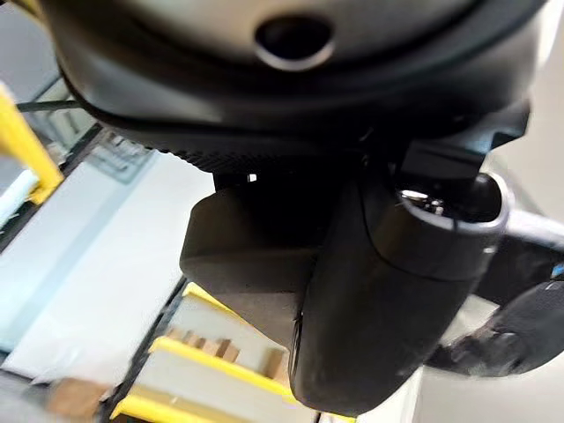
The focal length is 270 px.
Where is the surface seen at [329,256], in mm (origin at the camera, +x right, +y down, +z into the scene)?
(9, 8, 67)

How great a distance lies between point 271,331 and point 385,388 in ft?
0.131

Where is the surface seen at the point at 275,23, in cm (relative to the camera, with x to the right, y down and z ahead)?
(-0.3, -3.3, 4.4)

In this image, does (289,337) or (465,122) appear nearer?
(465,122)

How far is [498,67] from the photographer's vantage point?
46 millimetres

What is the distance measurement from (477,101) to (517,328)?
224mm

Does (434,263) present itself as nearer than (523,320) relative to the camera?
Yes

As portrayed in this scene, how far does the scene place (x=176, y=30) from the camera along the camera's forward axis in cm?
4.5

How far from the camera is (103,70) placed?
4.8 cm

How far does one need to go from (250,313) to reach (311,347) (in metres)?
0.024

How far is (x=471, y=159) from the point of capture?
57mm

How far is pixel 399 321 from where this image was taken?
0.062 meters

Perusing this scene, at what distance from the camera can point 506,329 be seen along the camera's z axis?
0.663 feet

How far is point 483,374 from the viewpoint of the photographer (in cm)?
22.1

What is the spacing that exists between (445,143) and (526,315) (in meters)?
0.211

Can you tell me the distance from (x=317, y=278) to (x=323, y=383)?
0.036m

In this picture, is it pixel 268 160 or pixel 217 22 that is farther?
pixel 268 160

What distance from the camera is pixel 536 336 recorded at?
0.201 m

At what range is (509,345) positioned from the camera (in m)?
0.206

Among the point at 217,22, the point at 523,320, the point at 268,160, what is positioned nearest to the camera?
the point at 217,22

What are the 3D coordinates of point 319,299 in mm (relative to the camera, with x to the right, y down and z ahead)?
(7, 20, 71)

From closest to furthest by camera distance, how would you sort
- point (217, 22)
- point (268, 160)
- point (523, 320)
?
point (217, 22) < point (268, 160) < point (523, 320)
